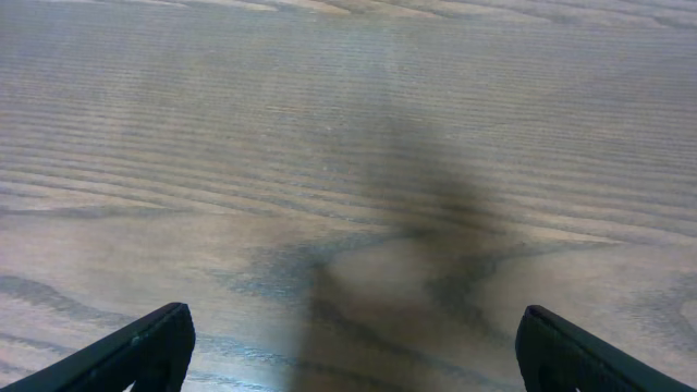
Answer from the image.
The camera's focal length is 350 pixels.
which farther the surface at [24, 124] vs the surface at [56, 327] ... surface at [24, 124]
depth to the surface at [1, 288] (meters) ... 0.198
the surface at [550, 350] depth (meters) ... 0.080
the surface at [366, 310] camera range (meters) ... 0.189
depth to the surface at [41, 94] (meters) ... 0.258
